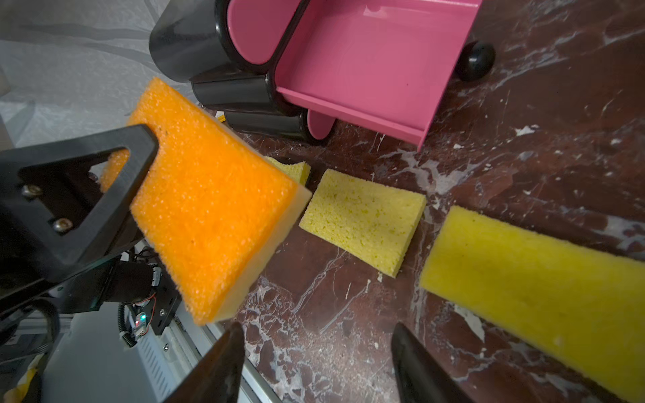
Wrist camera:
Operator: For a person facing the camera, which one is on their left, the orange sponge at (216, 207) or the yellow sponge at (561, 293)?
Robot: the yellow sponge
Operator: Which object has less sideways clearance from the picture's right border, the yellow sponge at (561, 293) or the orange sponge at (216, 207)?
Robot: the yellow sponge
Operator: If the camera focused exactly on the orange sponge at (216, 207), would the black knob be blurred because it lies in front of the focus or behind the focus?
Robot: behind the focus
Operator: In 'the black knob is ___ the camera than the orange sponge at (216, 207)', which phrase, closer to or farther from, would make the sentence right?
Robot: farther from
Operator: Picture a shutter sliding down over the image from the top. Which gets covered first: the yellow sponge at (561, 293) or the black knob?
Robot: the black knob
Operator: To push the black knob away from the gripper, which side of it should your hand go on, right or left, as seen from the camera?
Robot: left
